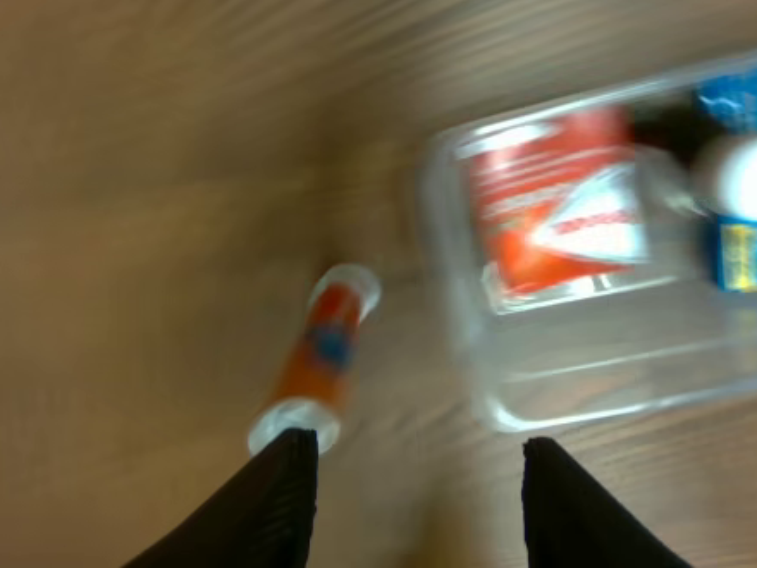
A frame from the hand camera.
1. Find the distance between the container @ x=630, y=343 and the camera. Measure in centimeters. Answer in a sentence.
The estimated depth of the container @ x=630, y=343 from the camera is 33 centimeters.
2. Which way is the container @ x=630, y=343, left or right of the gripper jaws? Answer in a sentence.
The side of the gripper that the container @ x=630, y=343 is on is the right.
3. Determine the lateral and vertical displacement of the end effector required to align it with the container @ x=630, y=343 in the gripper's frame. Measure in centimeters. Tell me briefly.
Move 13 centimeters to the right and 12 centimeters down.
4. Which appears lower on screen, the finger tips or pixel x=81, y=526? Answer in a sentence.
Pixel x=81, y=526 is lower in the shot.
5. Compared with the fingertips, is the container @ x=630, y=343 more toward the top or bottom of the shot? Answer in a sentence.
The container @ x=630, y=343 is closer to the top edge than the fingertips.
